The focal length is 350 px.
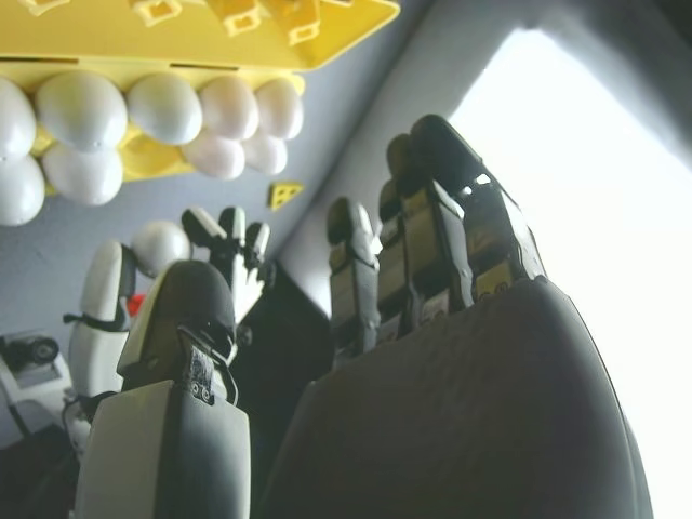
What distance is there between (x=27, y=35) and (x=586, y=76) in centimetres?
37.7

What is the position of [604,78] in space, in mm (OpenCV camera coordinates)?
(205, -165, 297)

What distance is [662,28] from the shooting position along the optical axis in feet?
0.875

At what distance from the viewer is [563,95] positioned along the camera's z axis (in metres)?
0.317

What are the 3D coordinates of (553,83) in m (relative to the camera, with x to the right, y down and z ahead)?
(0.169, -0.169, 0.317)

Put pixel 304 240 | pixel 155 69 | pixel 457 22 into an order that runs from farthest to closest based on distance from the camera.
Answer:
pixel 304 240 > pixel 457 22 > pixel 155 69

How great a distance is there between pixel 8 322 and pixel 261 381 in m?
0.437

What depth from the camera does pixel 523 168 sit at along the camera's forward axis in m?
0.365

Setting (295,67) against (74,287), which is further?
(74,287)

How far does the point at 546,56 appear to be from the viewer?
1.014 feet

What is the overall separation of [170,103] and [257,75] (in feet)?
0.232

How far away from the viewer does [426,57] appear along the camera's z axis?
0.359 meters

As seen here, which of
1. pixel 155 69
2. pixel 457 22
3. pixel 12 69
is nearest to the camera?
pixel 12 69

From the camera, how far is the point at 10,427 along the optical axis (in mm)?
459

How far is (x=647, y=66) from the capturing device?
0.920 ft

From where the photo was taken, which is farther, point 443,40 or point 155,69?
point 443,40

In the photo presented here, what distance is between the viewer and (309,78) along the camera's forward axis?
30.7 cm

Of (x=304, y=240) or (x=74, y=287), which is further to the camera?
(x=304, y=240)

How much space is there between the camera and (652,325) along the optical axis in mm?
380

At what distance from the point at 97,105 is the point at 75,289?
25.0 centimetres

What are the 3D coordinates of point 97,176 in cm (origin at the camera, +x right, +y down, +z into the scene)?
(-14.6, -5.0, 18.8)

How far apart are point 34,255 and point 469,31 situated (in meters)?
0.420

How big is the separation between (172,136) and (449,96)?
27.9cm
